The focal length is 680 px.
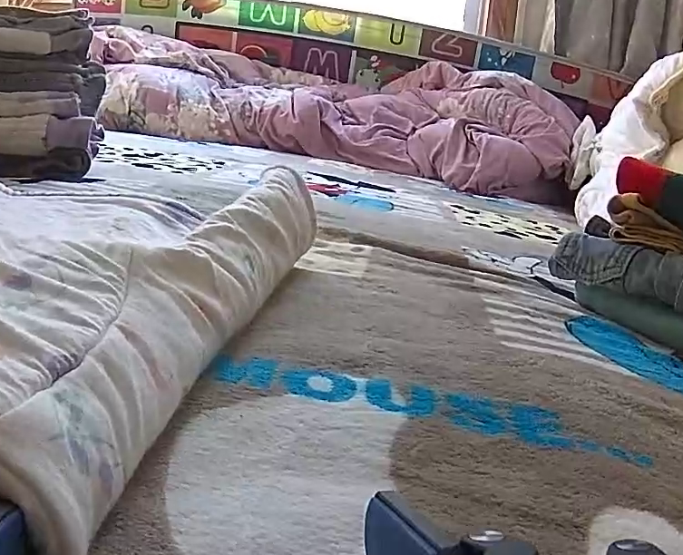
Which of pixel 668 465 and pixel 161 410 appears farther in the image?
pixel 668 465

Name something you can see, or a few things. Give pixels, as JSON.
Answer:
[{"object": "garment", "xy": [2, 308]}]

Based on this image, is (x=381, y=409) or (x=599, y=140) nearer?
(x=381, y=409)

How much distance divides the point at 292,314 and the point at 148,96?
135.5cm

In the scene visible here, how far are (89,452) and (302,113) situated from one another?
1.464 m

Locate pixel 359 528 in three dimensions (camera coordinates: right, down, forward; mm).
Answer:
(6, 66, 171)

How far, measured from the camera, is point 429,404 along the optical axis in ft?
0.827

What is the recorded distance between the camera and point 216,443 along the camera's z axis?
19.9 cm

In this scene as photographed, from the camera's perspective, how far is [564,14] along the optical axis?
1.765 m

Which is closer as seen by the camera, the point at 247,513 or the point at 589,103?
the point at 247,513

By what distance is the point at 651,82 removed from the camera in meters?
0.941

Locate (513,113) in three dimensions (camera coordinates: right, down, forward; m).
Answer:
(0.421, -0.391, 1.560)

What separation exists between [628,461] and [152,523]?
0.177 meters

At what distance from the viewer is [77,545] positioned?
11.5cm

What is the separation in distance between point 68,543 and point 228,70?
69.46 inches

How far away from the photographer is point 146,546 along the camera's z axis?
0.147 meters

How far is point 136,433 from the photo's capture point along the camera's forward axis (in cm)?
16.8

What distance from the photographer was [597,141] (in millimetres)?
1315
